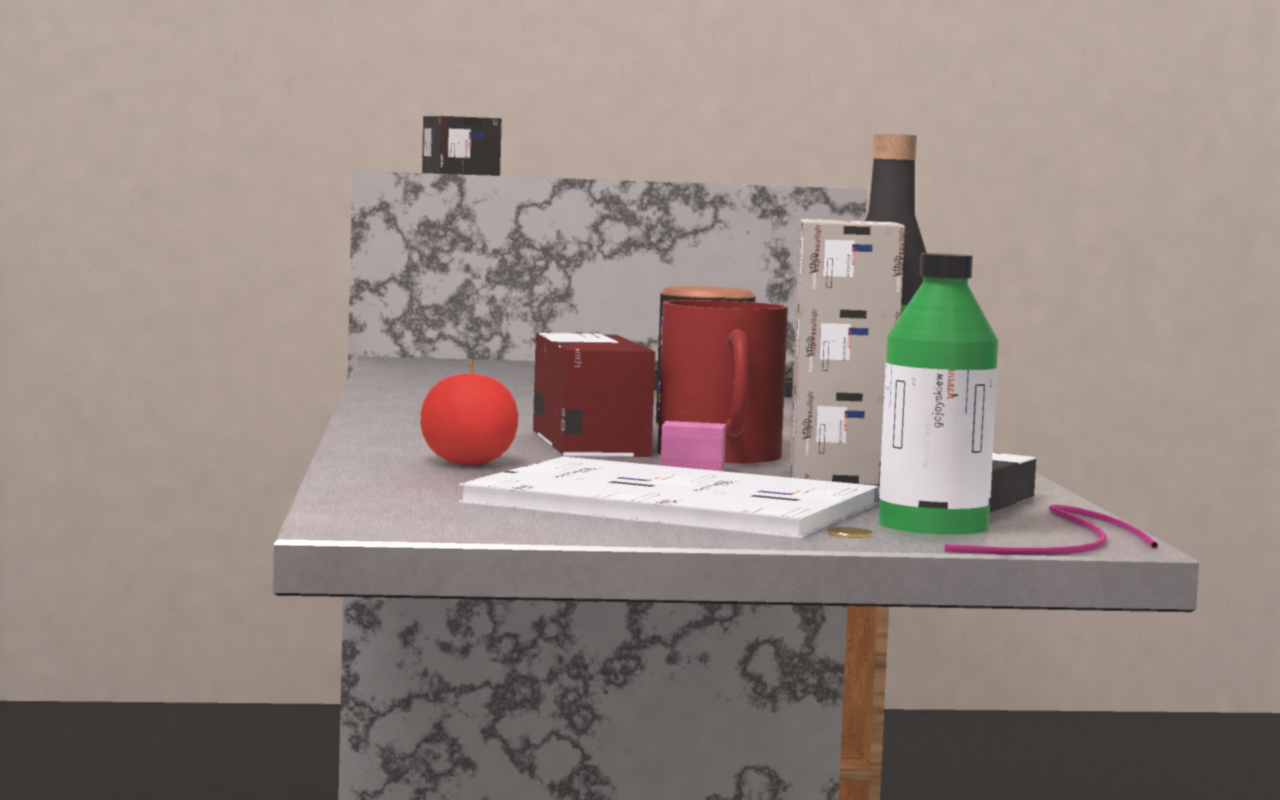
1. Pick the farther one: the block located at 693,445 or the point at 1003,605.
The block located at 693,445.
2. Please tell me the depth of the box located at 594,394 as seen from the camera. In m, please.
About 1.54 m.
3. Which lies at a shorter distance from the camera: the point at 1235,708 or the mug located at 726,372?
The mug located at 726,372.
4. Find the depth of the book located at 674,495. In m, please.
About 1.30 m.
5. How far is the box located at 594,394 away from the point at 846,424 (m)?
About 0.19 m.
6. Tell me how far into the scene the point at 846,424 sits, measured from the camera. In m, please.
About 1.45 m.
